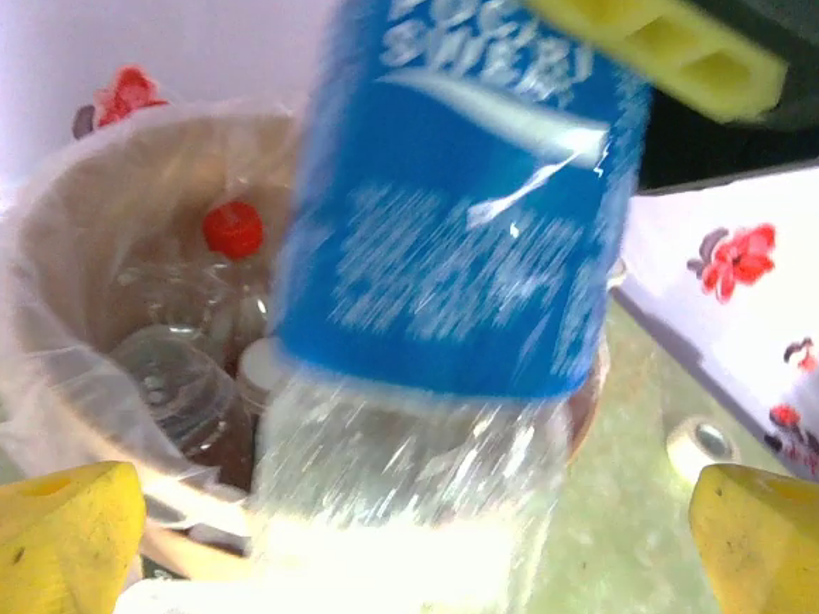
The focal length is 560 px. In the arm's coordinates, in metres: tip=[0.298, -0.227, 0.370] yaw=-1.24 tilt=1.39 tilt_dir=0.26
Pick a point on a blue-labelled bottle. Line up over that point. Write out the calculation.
Blue-labelled bottle: pixel (475, 137)
Going straight down, the gripper lands at: (415, 457)
Offset right in the picture ≈ -0.007 m (measured in the arm's xy plane; from this camera angle, the point appears right of the landing spot)
Offset up in the picture ≈ 0.026 m
Picture right, in the arm's axes = (cos(yaw), sin(yaw)) = (cos(-1.24), sin(-1.24)) = (0.325, -0.946)
Picture up, in the arm's axes = (-sin(yaw), cos(yaw)) = (0.946, 0.325)
Move = offset right × picture right + offset up × picture up = -0.007 × (0.325, -0.946) + 0.026 × (0.946, 0.325) = (0.022, 0.015) m
Goal = tip + move = (0.298, -0.227) + (0.022, 0.015) = (0.320, -0.212) m
Length of the move = √(0.022² + 0.015²) = 0.027 m
Lined up to begin with (within 0.02 m)? 0.027 ≥ 0.02, so no
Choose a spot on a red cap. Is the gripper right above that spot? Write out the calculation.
Red cap: pixel (231, 227)
Going straight down, the gripper lands at: (415, 457)
Offset right in the picture ≈ -0.066 m
Offset up in the picture ≈ 0.186 m
Picture right, in the arm's axes = (cos(yaw), sin(yaw)) = (cos(-1.24), sin(-1.24)) = (0.325, -0.946)
Picture up, in the arm's axes = (-sin(yaw), cos(yaw)) = (0.946, 0.325)
Move = offset right × picture right + offset up × picture up = -0.066 × (0.325, -0.946) + 0.186 × (0.946, 0.325) = (0.155, 0.123) m
Goal = tip + move = (0.298, -0.227) + (0.155, 0.123) = (0.453, -0.104) m
Length of the move = √(0.155² + 0.123²) = 0.198 m
Lined up (within 0.02 m)? 0.198 ≥ 0.02, so no
